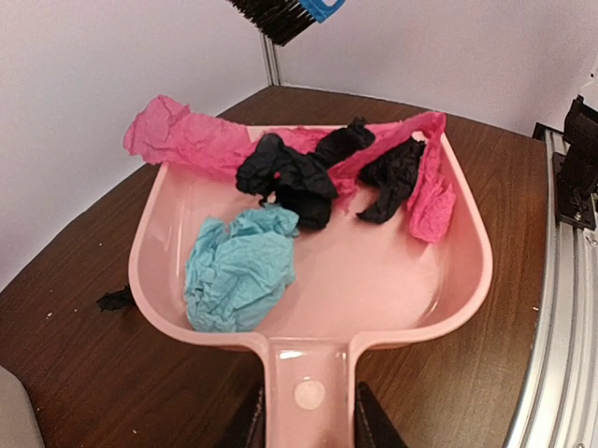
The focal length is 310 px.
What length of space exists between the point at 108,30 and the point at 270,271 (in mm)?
625

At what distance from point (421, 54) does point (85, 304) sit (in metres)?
0.763

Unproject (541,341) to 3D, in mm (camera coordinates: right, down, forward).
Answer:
(234, 108, 241)

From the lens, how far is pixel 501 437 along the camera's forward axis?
0.191 m

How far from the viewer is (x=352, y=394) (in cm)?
7.8

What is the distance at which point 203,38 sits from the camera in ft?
2.007

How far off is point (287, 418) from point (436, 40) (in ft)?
2.291

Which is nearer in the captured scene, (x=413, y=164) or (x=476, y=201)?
(x=413, y=164)

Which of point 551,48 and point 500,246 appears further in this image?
point 551,48

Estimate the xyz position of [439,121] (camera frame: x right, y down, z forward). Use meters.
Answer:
(0.064, -0.054, 0.137)

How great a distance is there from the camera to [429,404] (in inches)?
8.94

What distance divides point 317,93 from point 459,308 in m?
0.721

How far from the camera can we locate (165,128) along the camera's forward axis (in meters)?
0.132

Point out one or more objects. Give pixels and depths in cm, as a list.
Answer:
- light blue wad (237, 270): 11.1 cm
- rail (561, 327): 24.4 cm
- long pink strip (201, 145): 13.9 cm
- dustpan (392, 281): 12.7 cm

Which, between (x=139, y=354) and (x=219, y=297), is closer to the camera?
(x=219, y=297)

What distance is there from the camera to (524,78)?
18.78 inches

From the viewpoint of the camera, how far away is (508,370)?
0.760ft

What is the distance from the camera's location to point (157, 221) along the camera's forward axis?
4.90 inches
